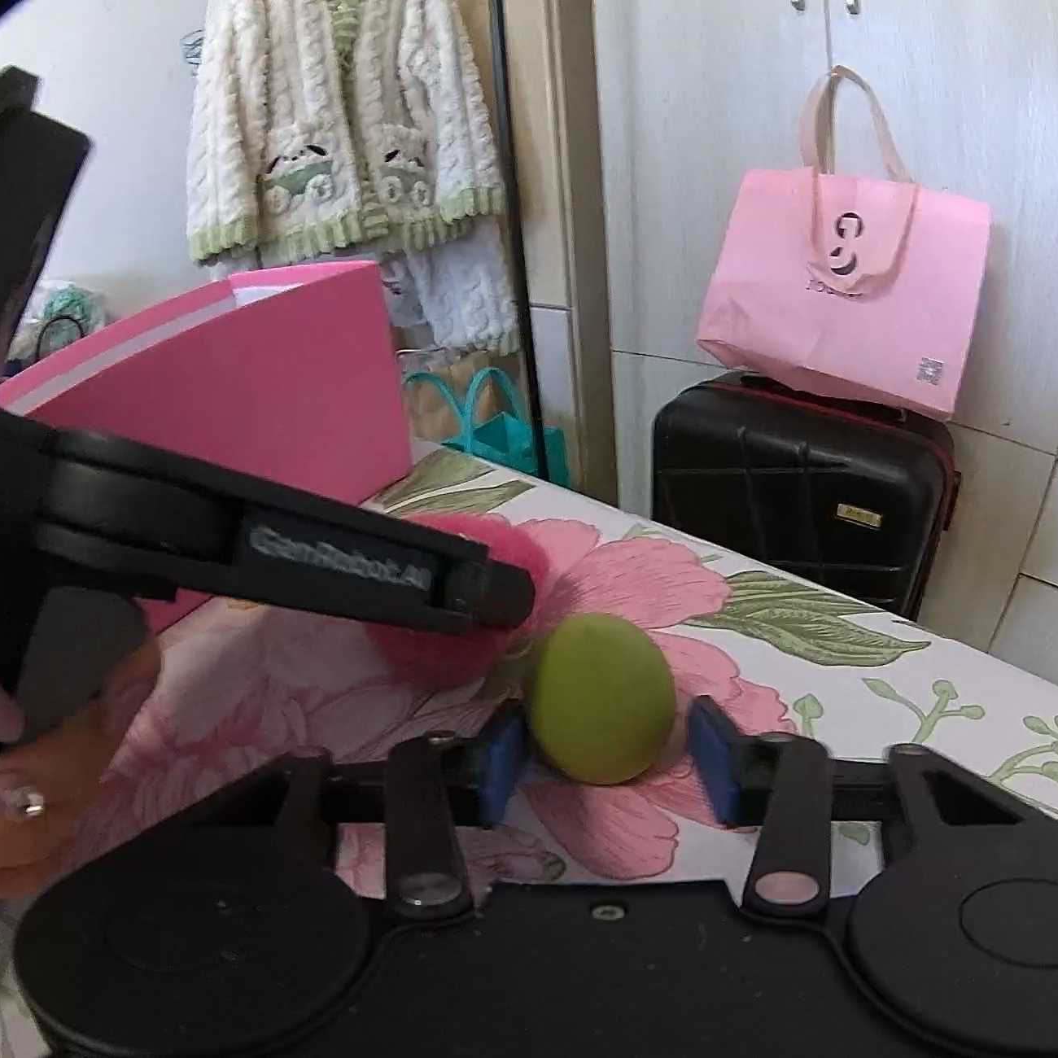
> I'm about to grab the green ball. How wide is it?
3 cm
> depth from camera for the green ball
13 cm
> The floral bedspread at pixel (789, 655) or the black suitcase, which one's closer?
the floral bedspread
